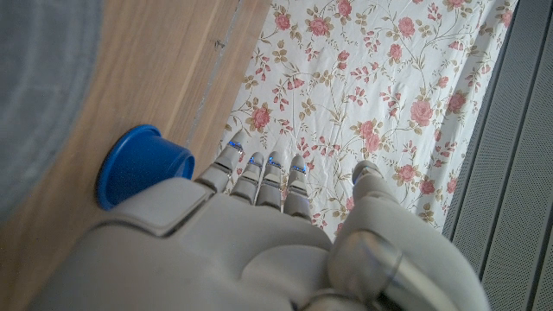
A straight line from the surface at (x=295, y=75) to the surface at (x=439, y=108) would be five hundred eighteen millimetres long.
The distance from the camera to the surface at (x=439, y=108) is six hundred seventy-three millimetres.
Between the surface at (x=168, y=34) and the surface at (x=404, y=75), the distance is seven hundred forty-four millimetres.
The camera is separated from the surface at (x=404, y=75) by six hundred sixty-four millimetres.
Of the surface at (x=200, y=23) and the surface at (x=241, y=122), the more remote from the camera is the surface at (x=241, y=122).
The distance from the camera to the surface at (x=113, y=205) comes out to one hundred sixty-seven millimetres.
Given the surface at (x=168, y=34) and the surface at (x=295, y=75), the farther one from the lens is the surface at (x=295, y=75).
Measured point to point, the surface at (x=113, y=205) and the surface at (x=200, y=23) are one hundred ninety-five millimetres apart.
